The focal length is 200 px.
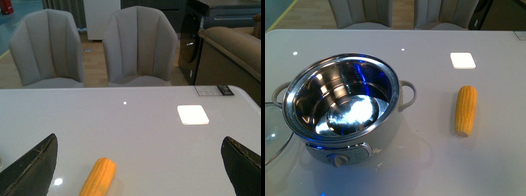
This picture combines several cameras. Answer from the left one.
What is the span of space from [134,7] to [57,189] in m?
1.071

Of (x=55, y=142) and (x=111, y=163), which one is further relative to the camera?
(x=111, y=163)

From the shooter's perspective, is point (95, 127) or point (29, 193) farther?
point (95, 127)

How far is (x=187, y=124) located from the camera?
2.099 feet

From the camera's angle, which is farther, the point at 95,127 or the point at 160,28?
the point at 160,28

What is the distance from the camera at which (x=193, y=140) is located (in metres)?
0.584

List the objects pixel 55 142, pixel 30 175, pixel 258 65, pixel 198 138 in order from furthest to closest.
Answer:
1. pixel 258 65
2. pixel 198 138
3. pixel 55 142
4. pixel 30 175

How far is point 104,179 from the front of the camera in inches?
15.99

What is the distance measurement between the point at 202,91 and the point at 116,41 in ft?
2.102

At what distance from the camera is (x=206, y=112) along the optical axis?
2.294 feet

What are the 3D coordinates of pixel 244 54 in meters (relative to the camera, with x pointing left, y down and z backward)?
(-0.721, -0.274, -1.284)

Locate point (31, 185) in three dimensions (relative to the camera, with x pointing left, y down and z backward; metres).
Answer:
(0.038, 0.034, -0.075)

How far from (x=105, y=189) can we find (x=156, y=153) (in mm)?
186

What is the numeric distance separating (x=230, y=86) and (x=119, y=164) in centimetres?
59.6

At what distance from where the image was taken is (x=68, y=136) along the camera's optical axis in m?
0.591

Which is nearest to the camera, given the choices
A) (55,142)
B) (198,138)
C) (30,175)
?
(30,175)

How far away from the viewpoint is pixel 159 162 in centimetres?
51.0

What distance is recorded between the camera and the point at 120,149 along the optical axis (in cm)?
54.7

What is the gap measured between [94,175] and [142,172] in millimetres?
126

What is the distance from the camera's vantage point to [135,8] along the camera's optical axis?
118.4 centimetres

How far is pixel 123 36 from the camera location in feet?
4.014

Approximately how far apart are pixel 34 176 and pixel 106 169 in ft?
1.201

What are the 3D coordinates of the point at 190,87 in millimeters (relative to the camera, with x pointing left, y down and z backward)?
(-249, -41, -830)
